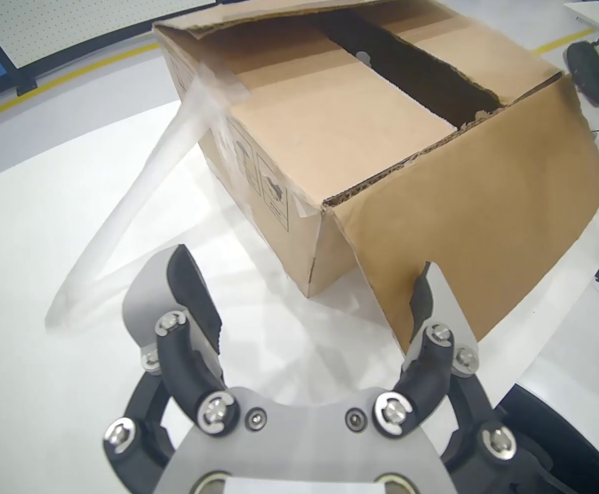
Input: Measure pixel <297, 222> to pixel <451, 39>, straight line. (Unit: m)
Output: 0.246 meters
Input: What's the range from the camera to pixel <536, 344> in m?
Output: 0.238 meters
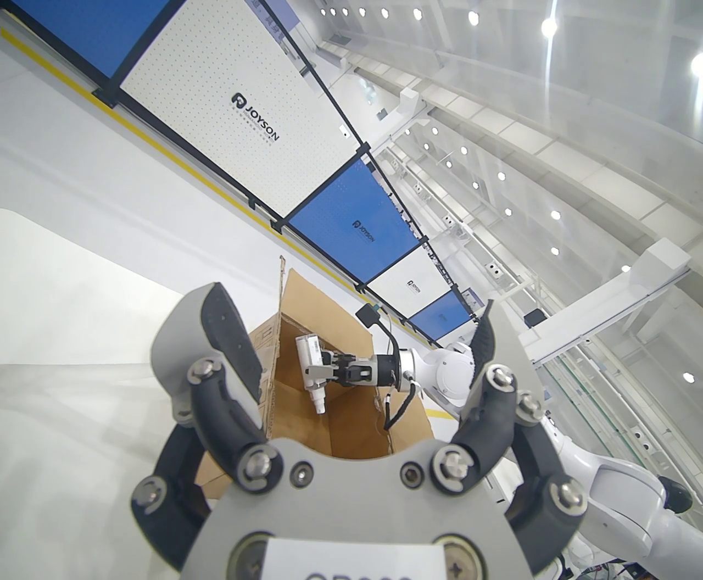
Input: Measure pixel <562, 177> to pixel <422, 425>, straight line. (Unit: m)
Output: 9.787 meters
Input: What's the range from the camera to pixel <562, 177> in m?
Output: 7.458 meters
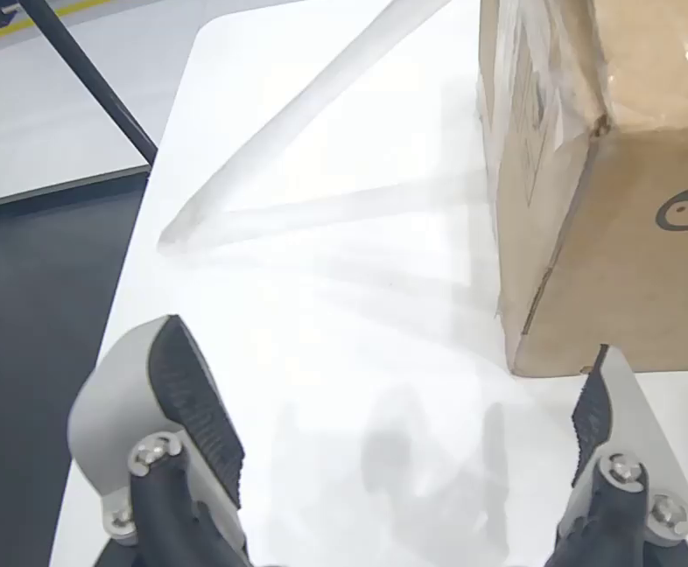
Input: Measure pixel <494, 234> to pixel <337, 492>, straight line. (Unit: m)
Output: 0.182 meters
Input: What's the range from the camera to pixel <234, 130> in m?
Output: 0.375 meters
